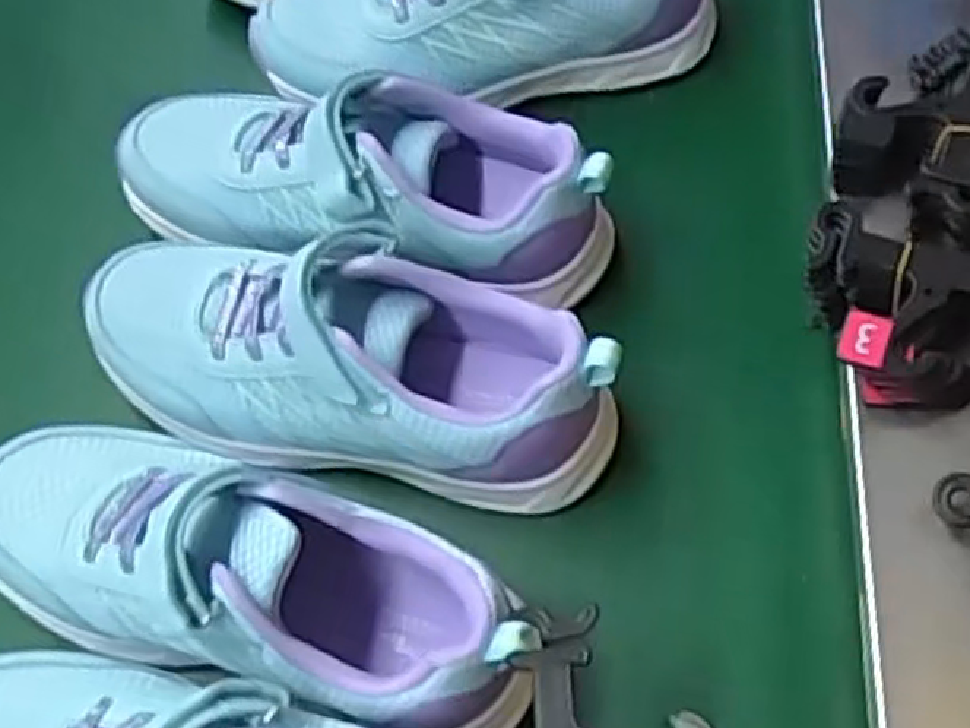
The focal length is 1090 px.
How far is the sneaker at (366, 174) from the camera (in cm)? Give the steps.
Opposite edges: (116, 140), (616, 230)
Actual size across the line of sight ≈ 23.6 cm
Apparent size = sqrt((616 - 116)^2 + (230 - 140)^2) = 508 px
Distance from the camera = focal length * actual size / apparent size = 1090 * 23.6 / 508 = 50.6 cm
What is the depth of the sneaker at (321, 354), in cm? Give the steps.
Opposite edges: (84, 303), (619, 411)
Actual size across the line of sight ≈ 23.3 cm
Apparent size = sqrt((619 - 84)^2 + (411 - 303)^2) = 546 px
Distance from the camera = focal length * actual size / apparent size = 1090 * 23.3 / 546 = 46.5 cm
